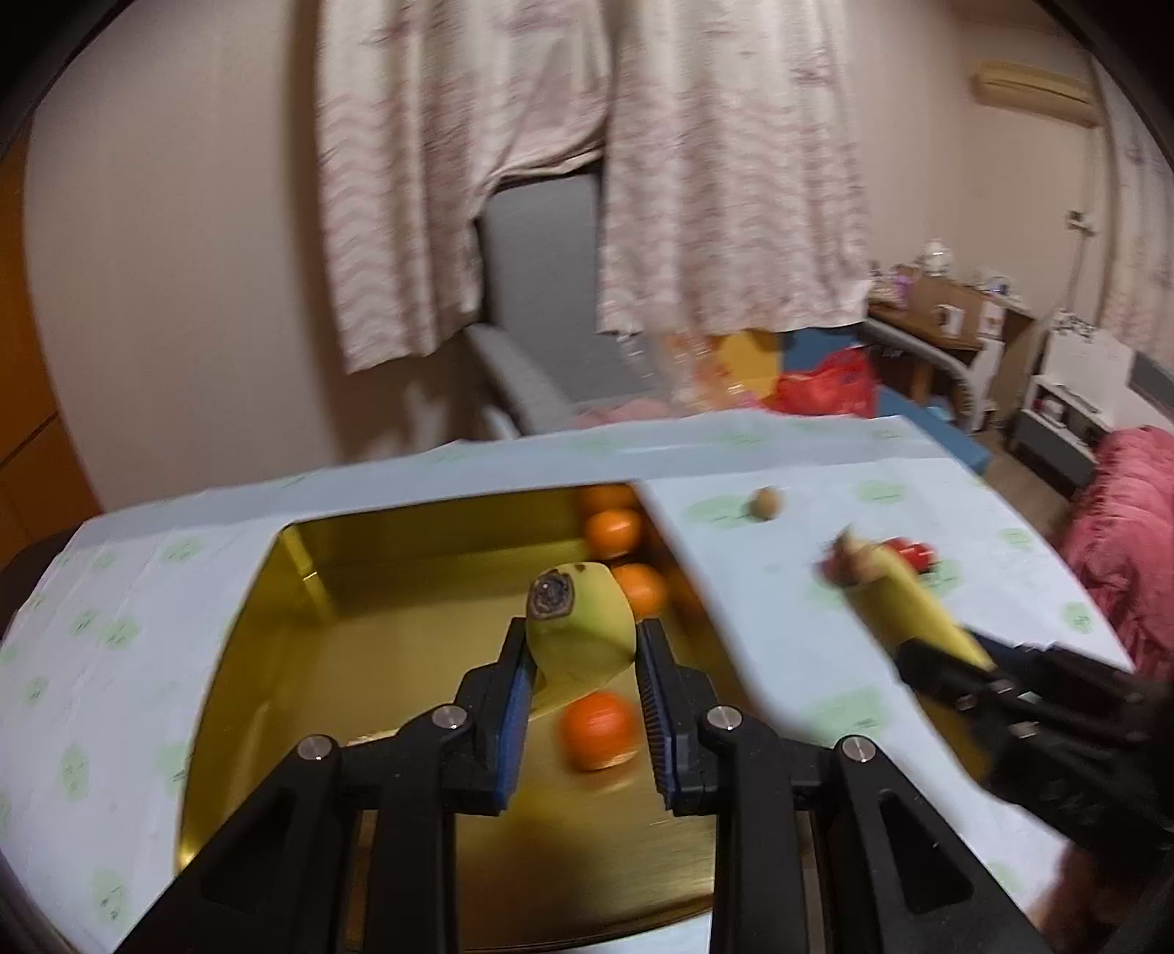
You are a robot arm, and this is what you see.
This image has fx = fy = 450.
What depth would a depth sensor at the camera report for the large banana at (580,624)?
about 96 mm
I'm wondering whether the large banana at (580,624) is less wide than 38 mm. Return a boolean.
true
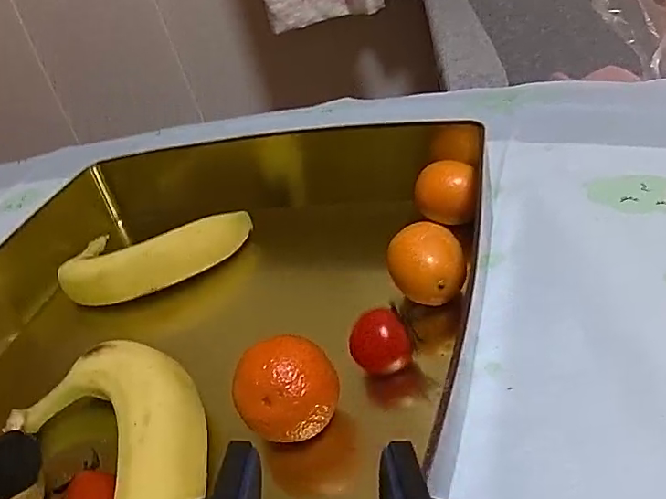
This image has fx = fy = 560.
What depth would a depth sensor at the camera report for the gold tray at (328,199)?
about 340 mm
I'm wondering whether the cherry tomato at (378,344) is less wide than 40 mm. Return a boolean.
true
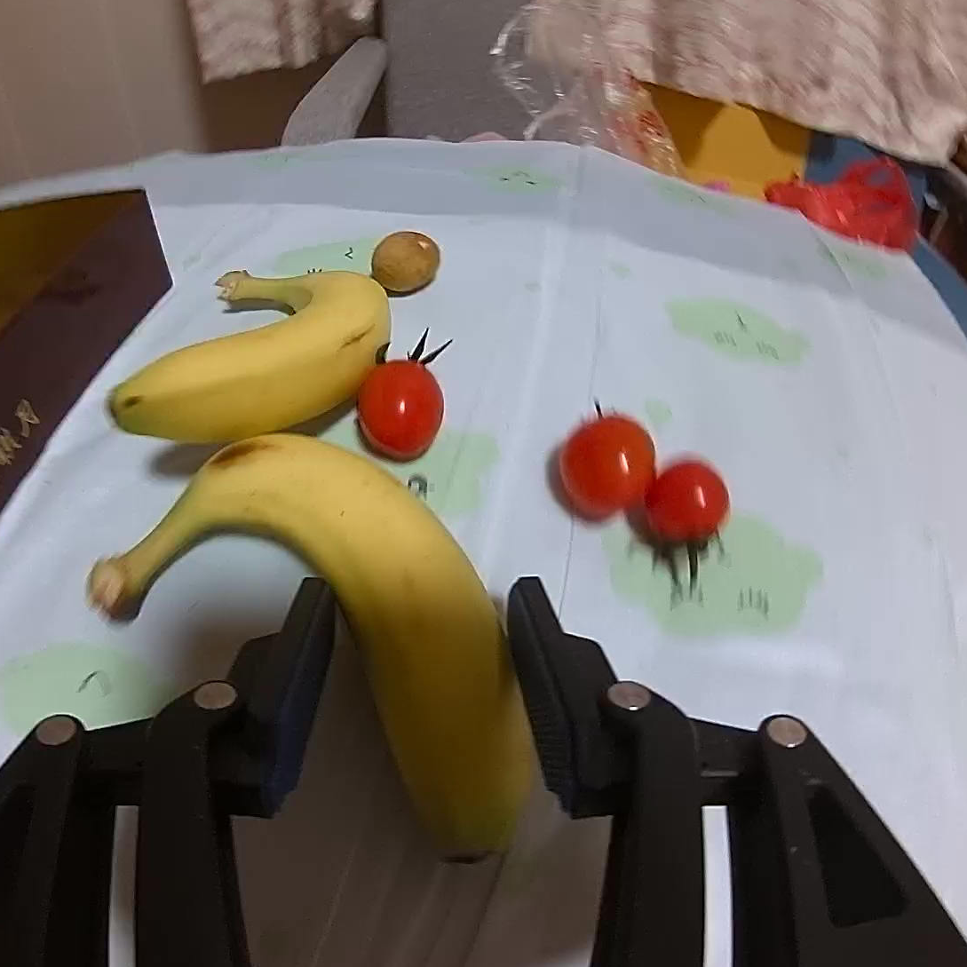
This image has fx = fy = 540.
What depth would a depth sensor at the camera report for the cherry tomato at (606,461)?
about 145 mm
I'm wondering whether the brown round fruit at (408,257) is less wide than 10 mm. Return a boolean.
false
